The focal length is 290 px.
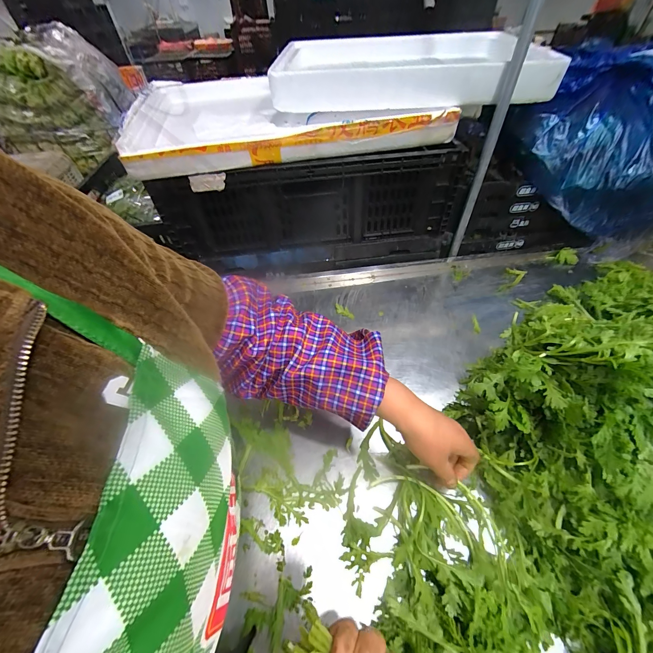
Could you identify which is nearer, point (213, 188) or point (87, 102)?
point (213, 188)

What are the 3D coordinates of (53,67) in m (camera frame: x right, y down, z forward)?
(-1.406, -1.331, 1.507)

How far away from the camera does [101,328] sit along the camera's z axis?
0.19 m

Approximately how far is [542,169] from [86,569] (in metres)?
0.84

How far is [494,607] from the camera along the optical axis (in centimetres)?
30.7

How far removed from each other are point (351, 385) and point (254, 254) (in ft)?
1.48

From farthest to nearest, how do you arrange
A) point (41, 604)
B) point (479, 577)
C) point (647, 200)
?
point (647, 200), point (479, 577), point (41, 604)

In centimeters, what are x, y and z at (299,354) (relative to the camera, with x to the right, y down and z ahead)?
(-3.1, 3.3, 33.9)

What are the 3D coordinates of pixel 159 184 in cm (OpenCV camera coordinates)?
(-30.7, -26.0, 53.7)

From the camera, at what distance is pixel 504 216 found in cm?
69.3

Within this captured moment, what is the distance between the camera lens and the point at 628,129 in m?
0.54

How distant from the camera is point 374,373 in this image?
324mm

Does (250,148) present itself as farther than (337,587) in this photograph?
Yes

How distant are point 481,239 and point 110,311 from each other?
0.78 meters

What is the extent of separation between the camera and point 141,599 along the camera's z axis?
0.15 metres

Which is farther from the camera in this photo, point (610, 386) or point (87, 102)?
point (87, 102)

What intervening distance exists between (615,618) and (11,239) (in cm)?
59.9

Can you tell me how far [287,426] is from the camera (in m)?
0.48

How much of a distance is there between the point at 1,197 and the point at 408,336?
55.5cm

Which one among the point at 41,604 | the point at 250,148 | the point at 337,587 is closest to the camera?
the point at 41,604

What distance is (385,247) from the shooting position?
684mm

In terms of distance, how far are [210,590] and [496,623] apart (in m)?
0.30

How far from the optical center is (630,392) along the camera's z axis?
0.31m
